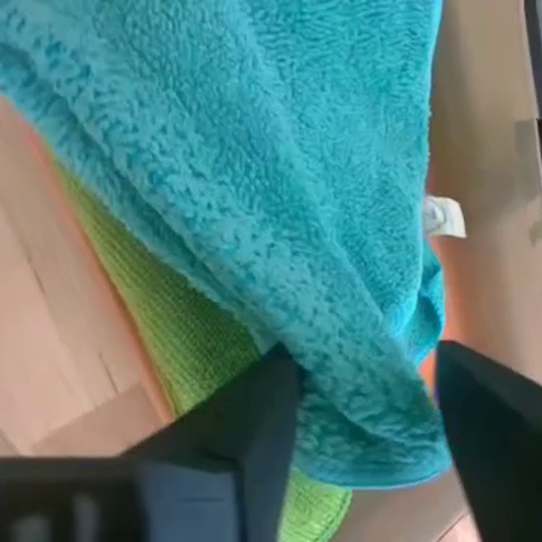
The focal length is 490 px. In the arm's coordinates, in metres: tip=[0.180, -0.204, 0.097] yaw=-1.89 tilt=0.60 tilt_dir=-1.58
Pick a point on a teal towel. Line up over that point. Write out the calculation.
Teal towel: pixel (356, 383)
Going straight down, the gripper lands at: (369, 356)
Offset right in the picture: about -0.011 m
Offset up in the picture: about -0.001 m
Picture right, in the arm's axes = (cos(yaw), sin(yaw)) = (cos(-1.89), sin(-1.89)) = (-0.314, -0.949)
Picture up, in the arm's axes = (-sin(yaw), cos(yaw)) = (0.949, -0.314)
Move = offset right * picture right + offset up * picture up = -0.011 * (-0.314, -0.949) + (-0.001) * (0.949, -0.314) = (0.003, 0.011) m
Goal = tip + move = (0.180, -0.204) + (0.003, 0.011) = (0.183, -0.193) m
Length of the move = sqrt(0.003^2 + 0.011^2) = 0.011 m
Lined up to begin with (within 0.02 m)? 0.011 < 0.02, so yes
